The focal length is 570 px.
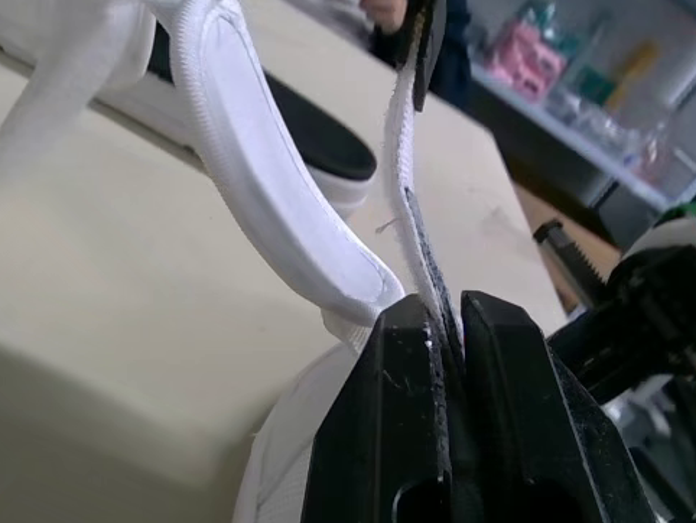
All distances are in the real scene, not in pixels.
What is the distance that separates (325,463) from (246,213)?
1.75 inches

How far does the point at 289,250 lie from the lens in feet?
0.31

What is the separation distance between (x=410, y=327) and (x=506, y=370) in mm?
15

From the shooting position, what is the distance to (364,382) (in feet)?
0.22

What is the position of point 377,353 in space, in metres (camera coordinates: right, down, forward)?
(0.004, 0.012, 0.071)

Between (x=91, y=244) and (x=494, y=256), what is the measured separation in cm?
27.2

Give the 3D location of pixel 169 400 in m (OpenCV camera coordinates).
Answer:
(-0.050, 0.039, 0.162)

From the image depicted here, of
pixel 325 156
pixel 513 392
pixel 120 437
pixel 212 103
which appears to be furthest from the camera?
pixel 325 156

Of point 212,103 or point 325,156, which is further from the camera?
point 325,156

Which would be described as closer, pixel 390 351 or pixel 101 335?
pixel 390 351

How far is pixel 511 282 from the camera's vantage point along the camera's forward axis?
0.37m

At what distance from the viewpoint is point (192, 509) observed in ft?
0.47

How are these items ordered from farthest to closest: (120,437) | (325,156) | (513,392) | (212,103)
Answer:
(325,156), (120,437), (212,103), (513,392)

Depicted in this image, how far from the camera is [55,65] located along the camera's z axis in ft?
0.44

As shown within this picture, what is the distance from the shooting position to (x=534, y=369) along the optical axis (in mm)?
67

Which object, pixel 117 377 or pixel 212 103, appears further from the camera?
pixel 117 377

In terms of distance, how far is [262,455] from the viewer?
0.15 m

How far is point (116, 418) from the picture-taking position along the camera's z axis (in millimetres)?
150

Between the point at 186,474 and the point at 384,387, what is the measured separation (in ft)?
0.34

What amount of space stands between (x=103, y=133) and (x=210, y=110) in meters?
0.18

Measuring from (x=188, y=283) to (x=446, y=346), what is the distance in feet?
0.46

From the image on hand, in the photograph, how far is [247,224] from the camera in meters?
0.09

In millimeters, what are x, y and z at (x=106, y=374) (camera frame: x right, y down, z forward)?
(-65, 31, 158)
